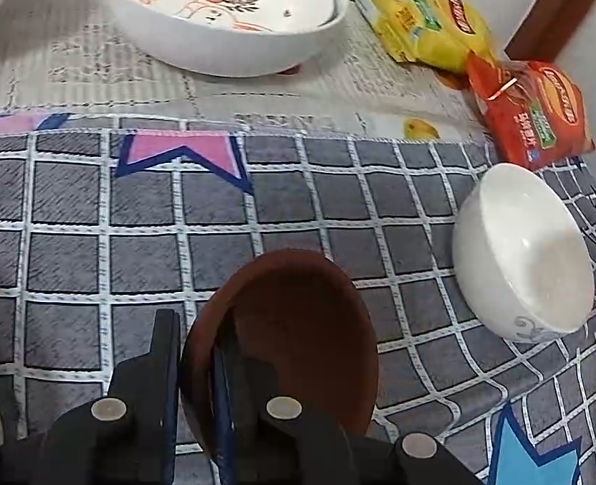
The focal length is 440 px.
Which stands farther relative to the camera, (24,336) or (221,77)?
(221,77)

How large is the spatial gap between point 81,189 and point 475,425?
0.268 meters

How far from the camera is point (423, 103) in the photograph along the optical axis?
1.255ft

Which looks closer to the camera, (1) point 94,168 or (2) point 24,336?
(2) point 24,336

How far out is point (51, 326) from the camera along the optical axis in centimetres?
18.2

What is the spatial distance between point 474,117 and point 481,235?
0.715ft

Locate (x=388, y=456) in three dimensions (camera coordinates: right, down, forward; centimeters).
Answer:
(1.9, 4.0, 7.5)

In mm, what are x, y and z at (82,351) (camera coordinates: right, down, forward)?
(-98, 53, 184)

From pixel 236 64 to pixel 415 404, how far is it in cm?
23.0

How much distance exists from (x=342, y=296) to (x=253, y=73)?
0.661 feet

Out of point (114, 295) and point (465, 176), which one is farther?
point (465, 176)

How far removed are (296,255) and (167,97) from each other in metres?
0.199

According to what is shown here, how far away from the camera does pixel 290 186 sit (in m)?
0.269

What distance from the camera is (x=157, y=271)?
0.216m

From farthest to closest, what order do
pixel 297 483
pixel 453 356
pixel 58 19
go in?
pixel 58 19 > pixel 453 356 > pixel 297 483

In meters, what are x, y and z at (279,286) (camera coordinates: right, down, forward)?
(-0.006, 0.013, 0.135)

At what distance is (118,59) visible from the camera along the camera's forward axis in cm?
27.9

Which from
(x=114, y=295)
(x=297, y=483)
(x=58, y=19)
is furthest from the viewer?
(x=58, y=19)

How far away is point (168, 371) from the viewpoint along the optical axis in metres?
0.089

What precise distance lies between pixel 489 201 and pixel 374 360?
7.53 inches

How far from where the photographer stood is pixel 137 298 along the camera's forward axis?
20.6 centimetres

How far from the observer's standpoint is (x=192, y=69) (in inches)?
10.71

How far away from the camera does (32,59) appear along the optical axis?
0.828 feet
